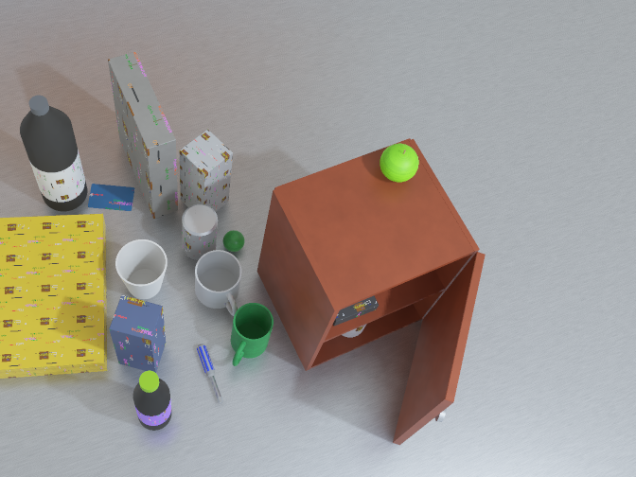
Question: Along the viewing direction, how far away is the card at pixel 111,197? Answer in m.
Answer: 1.60 meters

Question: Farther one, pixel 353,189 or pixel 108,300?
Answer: pixel 108,300

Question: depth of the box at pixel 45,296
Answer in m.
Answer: 1.43 meters

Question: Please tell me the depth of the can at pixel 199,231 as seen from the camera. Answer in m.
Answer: 1.46 meters

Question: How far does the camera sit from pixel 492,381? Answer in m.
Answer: 1.55 meters

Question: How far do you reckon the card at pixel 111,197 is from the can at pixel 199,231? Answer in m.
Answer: 0.25 meters

